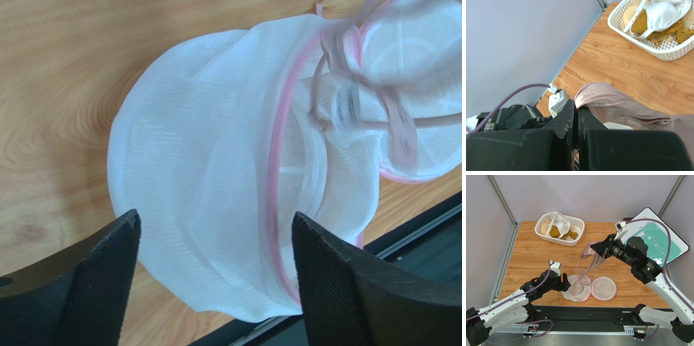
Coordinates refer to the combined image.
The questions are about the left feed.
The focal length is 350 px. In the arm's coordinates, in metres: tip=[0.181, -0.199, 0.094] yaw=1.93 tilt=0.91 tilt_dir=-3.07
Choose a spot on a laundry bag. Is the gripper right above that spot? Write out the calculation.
Laundry bag: at (223, 187)
Going straight down, the gripper lands at: (179, 205)
Offset right in the image: about 0.025 m
Offset up in the image: about 0.010 m
Image right, in the arm's axes = (cos(yaw), sin(yaw)) = (cos(1.93), sin(1.93)) = (-0.352, 0.936)
Image up, in the arm's axes = (-sin(yaw), cos(yaw)) = (-0.936, -0.352)
Move = offset right * image right + offset up * image up = 0.025 * (-0.352, 0.936) + 0.010 * (-0.936, -0.352) = (-0.018, 0.020) m
New position = tip + move = (0.181, -0.199) + (-0.018, 0.020) = (0.163, -0.179) m
Length of the move = sqrt((-0.018)^2 + 0.020^2) = 0.027 m
Lined up (within 0.02 m)? 0.027 >= 0.02, so no
